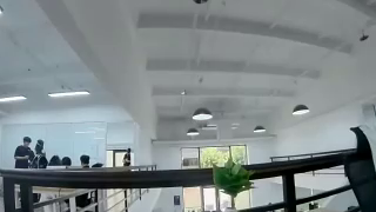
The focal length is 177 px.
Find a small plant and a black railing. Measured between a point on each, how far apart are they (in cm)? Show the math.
Small plant: at (232, 173), depth ≈ 54.6 cm
Black railing: at (66, 173), depth ≈ 71.6 cm
Gap in the image plane ≈ 76.8 cm
Depth gap = 71.6 - 54.6 = 17.0 cm
Straight-line distance = sqrt(gap in the image plane^2 + depth gap^2) = sqrt(76.8^2 + 17.0^2) = 78.7 cm
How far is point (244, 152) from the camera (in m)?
6.378
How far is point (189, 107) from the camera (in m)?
6.303
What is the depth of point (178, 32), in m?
3.447
